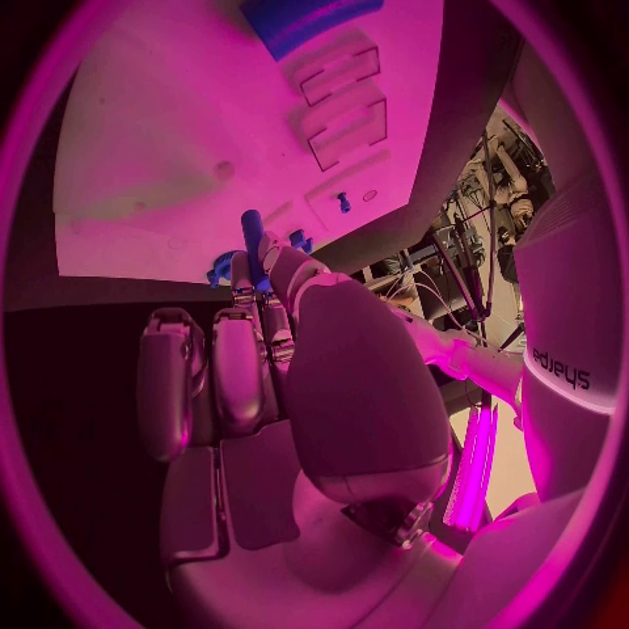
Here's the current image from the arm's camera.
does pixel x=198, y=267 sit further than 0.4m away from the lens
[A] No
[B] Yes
A
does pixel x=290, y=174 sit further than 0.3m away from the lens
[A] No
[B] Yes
A
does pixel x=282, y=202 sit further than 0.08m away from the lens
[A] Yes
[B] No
A
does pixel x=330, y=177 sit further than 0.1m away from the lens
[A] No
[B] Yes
B
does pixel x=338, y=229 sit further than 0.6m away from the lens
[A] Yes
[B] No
B
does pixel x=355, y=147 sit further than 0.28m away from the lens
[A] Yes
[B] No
B
